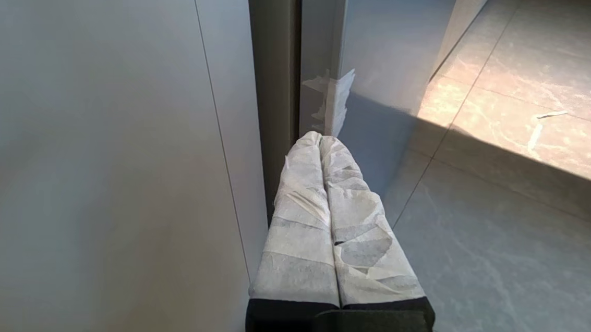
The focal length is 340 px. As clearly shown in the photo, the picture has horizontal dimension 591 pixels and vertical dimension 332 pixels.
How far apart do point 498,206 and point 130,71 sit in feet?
3.747

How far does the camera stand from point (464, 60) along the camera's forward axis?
1616 millimetres

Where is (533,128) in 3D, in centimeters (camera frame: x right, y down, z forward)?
(91.4, -14.3, 131.0)

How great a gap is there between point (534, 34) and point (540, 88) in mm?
498

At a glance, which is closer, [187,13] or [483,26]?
[187,13]

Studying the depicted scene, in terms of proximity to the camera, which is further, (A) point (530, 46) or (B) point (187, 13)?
(A) point (530, 46)

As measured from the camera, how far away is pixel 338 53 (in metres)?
0.378

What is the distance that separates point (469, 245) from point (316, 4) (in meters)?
0.898

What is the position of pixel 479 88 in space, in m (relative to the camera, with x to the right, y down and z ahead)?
(0.795, -0.338, 1.477)

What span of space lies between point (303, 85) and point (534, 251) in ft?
3.086

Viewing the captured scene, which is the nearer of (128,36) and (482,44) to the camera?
(128,36)

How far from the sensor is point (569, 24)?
6.016 ft

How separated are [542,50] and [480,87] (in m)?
0.499

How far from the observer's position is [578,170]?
1.173 m

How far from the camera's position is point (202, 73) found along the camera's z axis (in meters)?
0.320

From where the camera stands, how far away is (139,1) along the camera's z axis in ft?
0.777

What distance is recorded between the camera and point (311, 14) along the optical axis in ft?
1.159

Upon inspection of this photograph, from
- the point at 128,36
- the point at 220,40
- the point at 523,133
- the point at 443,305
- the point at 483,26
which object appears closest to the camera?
the point at 128,36

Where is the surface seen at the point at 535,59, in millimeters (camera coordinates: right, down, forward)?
(1142, -509, 1617)

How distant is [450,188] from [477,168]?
14.7cm

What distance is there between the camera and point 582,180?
1145mm

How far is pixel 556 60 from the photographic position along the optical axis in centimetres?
160.8

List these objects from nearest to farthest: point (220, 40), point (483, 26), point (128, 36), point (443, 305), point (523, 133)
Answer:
point (128, 36)
point (220, 40)
point (443, 305)
point (523, 133)
point (483, 26)
